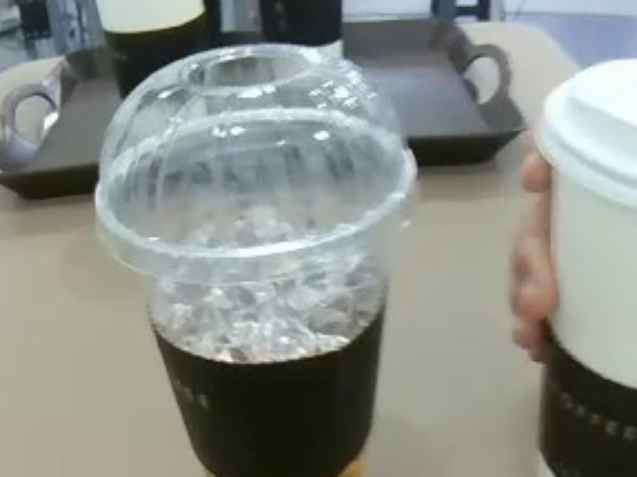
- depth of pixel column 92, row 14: 96.3 inches
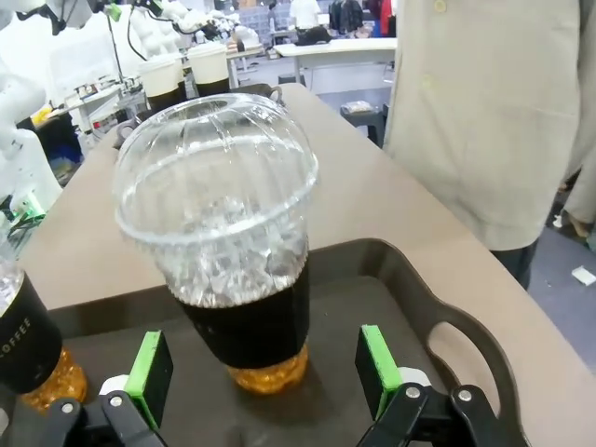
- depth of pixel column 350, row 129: 23.3 inches
